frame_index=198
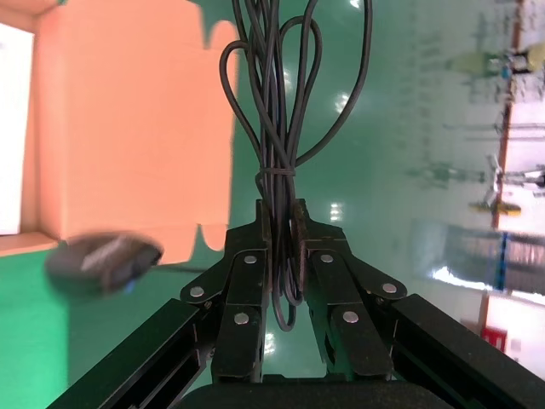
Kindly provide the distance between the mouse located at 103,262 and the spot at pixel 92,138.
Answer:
14.4 cm or so.
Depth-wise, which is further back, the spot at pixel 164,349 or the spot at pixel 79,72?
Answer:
The spot at pixel 79,72 sits farther back.
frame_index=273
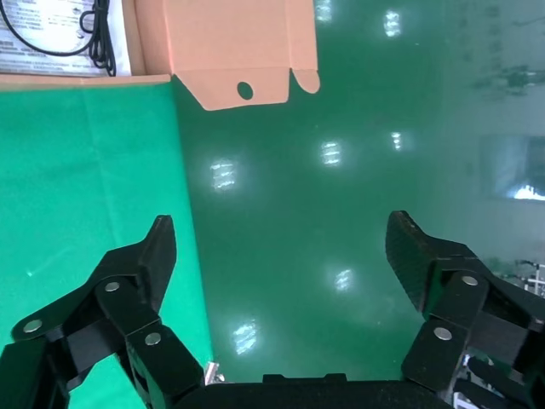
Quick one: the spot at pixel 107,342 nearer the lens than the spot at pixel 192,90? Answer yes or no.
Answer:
yes
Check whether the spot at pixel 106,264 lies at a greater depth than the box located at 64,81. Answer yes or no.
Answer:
no
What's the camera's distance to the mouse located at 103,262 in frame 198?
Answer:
Depth: 43.0 cm.
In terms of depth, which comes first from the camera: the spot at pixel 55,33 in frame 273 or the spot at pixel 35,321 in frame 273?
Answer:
The closer one is the spot at pixel 35,321 in frame 273.
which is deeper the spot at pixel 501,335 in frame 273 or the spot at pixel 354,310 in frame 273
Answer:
The spot at pixel 354,310 in frame 273, I'd say.
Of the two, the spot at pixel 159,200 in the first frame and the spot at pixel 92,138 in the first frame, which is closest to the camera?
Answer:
The spot at pixel 92,138 in the first frame, by the look of it.
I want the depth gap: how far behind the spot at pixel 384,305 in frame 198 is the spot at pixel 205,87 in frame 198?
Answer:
Around 41.6 cm, I think.
